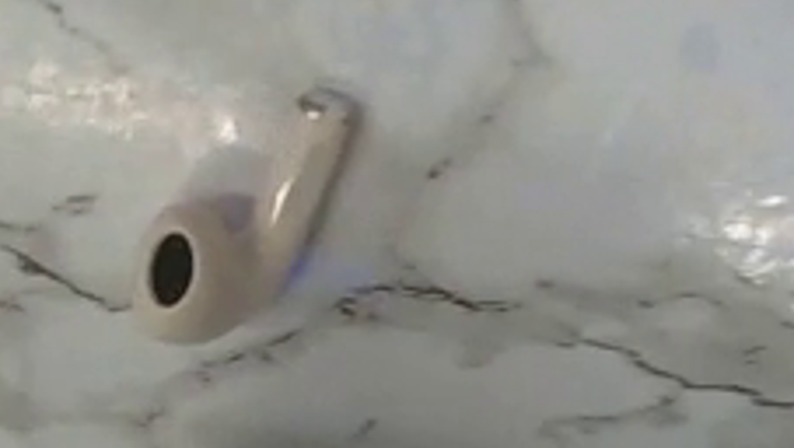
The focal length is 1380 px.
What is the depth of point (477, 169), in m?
0.146
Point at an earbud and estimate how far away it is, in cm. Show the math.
Pixel: (215, 253)
Edge pixels: (137, 322), (348, 149)
Span in the image = √((348 - 137)² + (322 - 149)²) = 273 px
Actual span ≈ 2.9 cm
Depth = focal length · actual span / span in the image = 1380 · 2.9 / 273 = 14.7 cm
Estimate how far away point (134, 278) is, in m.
0.159
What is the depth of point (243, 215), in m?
0.153
